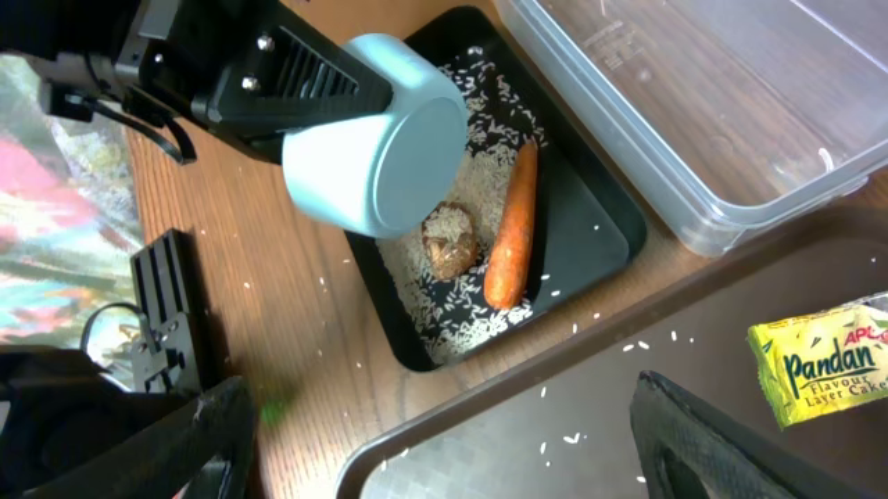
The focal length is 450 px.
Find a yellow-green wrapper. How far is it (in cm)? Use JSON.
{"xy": [822, 351], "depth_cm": 24.3}
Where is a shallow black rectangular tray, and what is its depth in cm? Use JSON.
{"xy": [580, 254], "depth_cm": 32.3}
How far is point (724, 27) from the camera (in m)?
0.326
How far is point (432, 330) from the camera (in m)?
0.343
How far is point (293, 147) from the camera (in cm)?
22.5
